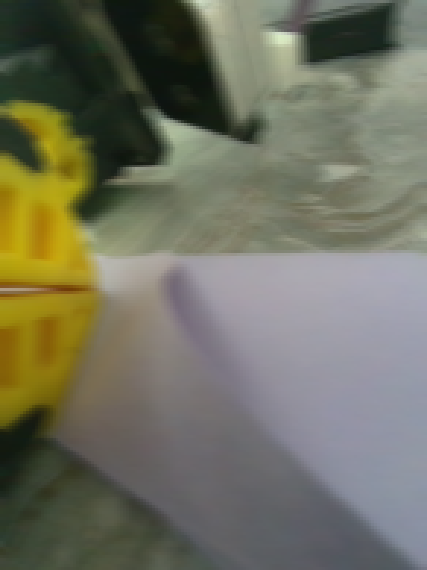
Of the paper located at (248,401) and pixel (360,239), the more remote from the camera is pixel (360,239).
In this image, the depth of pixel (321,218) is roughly 0.115m.
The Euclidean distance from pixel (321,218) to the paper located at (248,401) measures 0.073m.
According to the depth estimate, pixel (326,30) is 0.405m from the camera.
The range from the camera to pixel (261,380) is 0.067m.
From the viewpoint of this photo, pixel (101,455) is 0.061m away.
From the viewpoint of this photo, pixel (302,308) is 0.082m away.
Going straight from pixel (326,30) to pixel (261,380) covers 0.481m.
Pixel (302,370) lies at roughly 0.068m from the camera.
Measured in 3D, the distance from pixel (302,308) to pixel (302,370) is 0.018m.
